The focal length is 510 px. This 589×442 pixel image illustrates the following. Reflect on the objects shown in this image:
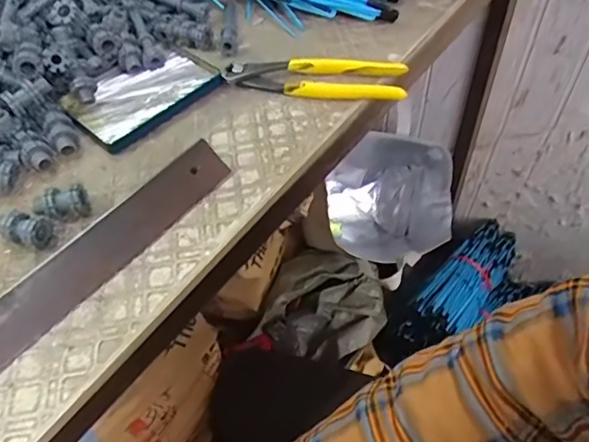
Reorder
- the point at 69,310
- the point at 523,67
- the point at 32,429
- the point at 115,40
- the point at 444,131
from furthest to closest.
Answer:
the point at 444,131, the point at 523,67, the point at 115,40, the point at 69,310, the point at 32,429

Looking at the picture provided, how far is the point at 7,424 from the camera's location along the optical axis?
0.970 ft

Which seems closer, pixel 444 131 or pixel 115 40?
pixel 115 40

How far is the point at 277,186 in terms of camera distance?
39.6cm

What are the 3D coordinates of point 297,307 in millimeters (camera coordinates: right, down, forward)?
(5, 172, 1014)

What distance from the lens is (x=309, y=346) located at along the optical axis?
3.341 feet

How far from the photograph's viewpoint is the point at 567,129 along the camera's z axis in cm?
84.3

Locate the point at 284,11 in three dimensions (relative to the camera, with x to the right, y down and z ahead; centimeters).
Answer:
(-1.0, -22.4, 54.3)

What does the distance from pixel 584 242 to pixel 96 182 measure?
3.049 ft

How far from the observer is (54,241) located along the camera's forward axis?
0.379 m

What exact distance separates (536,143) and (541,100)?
9.3 cm

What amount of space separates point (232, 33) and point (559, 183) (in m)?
0.685

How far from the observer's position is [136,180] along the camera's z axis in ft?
1.357

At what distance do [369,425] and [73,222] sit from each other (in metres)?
0.262

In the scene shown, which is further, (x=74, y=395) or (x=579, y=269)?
(x=579, y=269)

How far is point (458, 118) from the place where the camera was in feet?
3.230

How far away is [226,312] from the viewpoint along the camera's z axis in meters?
1.027

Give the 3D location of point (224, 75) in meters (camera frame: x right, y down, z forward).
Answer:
(-0.065, -0.136, 0.473)

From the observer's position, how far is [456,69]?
87.4 centimetres

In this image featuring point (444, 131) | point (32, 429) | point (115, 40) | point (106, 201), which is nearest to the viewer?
point (32, 429)

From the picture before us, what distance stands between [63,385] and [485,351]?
254 mm

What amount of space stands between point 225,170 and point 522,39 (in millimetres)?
600

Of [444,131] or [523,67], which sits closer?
[523,67]
